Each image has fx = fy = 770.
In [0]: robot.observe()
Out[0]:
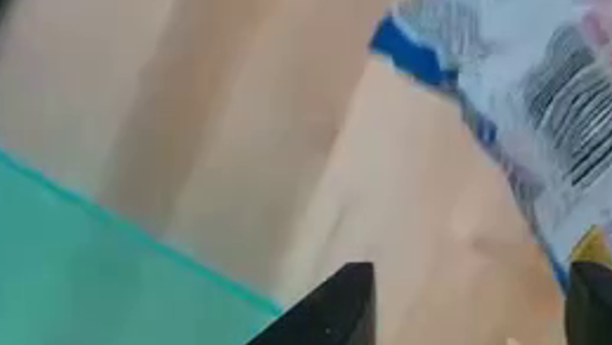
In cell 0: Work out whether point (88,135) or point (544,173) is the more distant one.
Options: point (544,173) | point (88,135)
point (88,135)
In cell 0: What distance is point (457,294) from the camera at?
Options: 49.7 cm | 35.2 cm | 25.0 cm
25.0 cm
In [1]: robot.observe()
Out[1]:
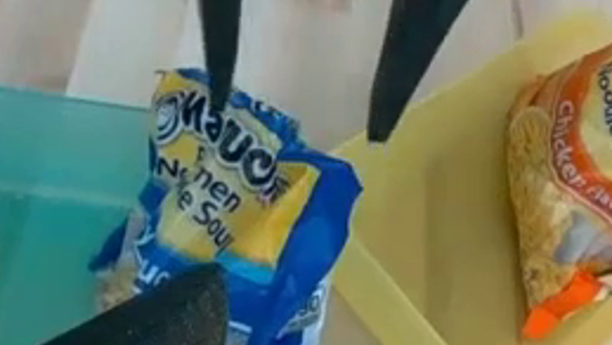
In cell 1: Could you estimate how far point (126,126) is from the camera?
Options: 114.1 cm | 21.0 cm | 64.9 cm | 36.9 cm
36.9 cm
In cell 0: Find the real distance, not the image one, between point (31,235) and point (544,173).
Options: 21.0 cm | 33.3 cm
21.0 cm
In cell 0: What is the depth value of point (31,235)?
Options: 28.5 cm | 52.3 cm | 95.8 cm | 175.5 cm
28.5 cm
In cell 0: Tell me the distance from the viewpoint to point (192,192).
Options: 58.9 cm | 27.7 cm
27.7 cm
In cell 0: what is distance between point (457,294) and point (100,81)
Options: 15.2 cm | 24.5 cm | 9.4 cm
15.2 cm
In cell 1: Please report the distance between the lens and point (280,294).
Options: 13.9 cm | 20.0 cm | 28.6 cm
20.0 cm
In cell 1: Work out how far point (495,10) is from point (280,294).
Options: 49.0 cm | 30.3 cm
30.3 cm
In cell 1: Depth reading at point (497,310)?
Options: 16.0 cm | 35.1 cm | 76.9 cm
35.1 cm
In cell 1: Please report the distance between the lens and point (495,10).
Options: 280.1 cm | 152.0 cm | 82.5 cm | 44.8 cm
44.8 cm
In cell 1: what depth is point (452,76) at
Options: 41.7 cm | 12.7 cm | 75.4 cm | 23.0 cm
41.7 cm
